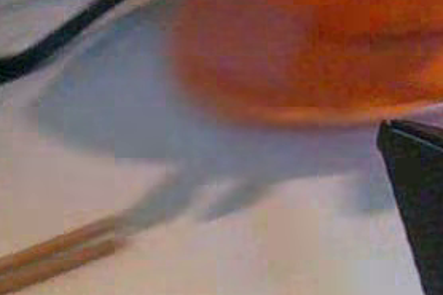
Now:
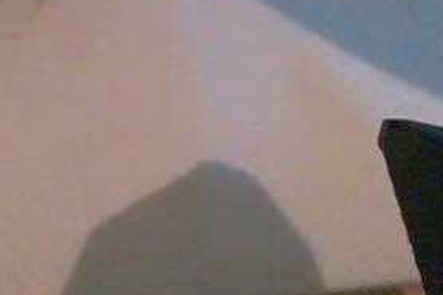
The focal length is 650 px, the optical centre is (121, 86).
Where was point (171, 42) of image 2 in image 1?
[6, 173]
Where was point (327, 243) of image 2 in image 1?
[51, 236]
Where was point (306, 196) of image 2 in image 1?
[48, 221]
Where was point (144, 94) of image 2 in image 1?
out of view
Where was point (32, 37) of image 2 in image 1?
out of view
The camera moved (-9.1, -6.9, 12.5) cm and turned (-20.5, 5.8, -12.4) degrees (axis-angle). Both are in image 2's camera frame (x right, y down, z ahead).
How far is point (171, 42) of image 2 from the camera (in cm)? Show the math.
Same point in image 1: (6, 173)
Lens distortion: small
Without the rotation = (6, 173) rotated by (20.5, -5.8, 12.4) degrees = (-58, -98)
Parallax in x = -58 - 171 = -229 px
Pixels from centre = -58 - 121 = -179 px
Depth = (focal length * move right - pixels from centre * move ahead) / parallax = (650 * (-9.1) - (-179) * 12.5) / (-229) = (-5915 - (-2237.5)) / (-229) = -3677.5 / (-229) = 16.1 cm
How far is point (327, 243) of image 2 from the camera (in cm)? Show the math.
Same point in image 1: (51, 236)
Lens distortion: small
Without the rotation = (51, 236) rotated by (20.5, -5.8, 12.4) degrees = (-21, -23)
Parallax in x = -21 - 327 = -348 px
Pixels from centre = -21 - 121 = -142 px
Depth = (focal length * move right - pixels from centre * move ahead) / parallax = (650 * (-9.1) - (-142) * 12.5) / (-348) = (-5915 - (-1775)) / (-348) = -4140 / (-348) = 11.9 cm
